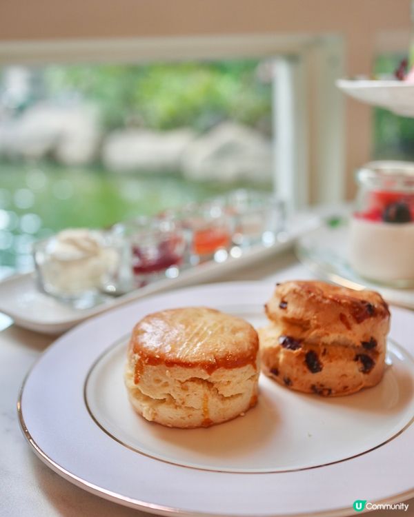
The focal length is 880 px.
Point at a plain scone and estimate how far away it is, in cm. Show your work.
Location: (192, 367)
Opposite edges: (125, 373), (257, 362)
Size in pixels = sqrt((257 - 125)^2 + (373 - 362)^2) = 132 px
Actual size ≈ 6.1 cm
Depth = focal length * actual size / size in pixels = 880 * 6.1 / 132 = 40.7 cm
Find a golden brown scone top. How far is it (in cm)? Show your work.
Location: (194, 340)
Opposite edges: (132, 336), (257, 342)
Size in pixels = sqrt((257 - 132)^2 + (342 - 336)^2) = 125 px
Actual size ≈ 5.8 cm
Depth = focal length * actual size / size in pixels = 880 * 5.8 / 125 = 40.8 cm
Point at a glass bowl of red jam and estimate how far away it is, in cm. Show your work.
Location: (152, 248)
Opposite edges: (127, 221), (177, 276)
Size in pixels = sqrt((177 - 127)^2 + (276 - 221)^2) = 74 px
Actual size ≈ 4.6 cm
Depth = focal length * actual size / size in pixels = 880 * 4.6 / 74 = 54.7 cm
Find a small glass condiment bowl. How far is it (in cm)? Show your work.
Location: (76, 265)
Opposite edges: (37, 278), (120, 251)
Size in pixels = sqrt((120 - 37)^2 + (278 - 251)^2) = 87 px
Actual size ≈ 5.1 cm
Depth = focal length * actual size / size in pixels = 880 * 5.1 / 87 = 51.6 cm
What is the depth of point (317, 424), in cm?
40.4
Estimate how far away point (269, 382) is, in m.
0.432
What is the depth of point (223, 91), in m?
0.765
